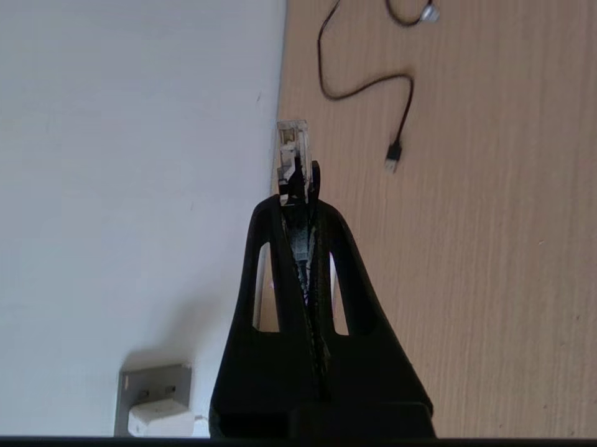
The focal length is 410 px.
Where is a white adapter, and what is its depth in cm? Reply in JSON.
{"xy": [161, 417], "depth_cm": 41.3}
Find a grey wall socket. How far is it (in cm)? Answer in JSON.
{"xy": [152, 382], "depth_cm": 44.7}
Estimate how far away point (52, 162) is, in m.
0.389
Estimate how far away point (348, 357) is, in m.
0.077
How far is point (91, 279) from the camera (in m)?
0.413
